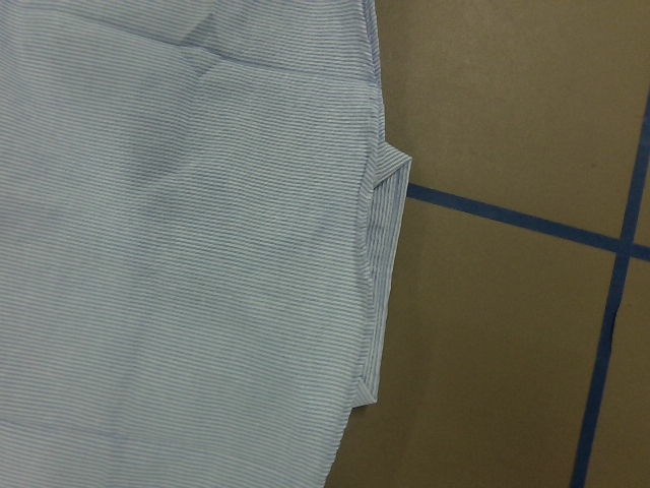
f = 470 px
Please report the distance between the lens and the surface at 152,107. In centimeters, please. About 30.8 cm.
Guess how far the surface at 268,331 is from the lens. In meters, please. About 0.299 m.
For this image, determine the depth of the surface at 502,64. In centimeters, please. About 33.5 cm.
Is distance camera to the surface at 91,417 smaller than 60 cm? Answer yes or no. Yes.
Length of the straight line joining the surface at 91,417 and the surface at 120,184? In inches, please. About 5.8 in.
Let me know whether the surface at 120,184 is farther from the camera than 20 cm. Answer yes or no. Yes.
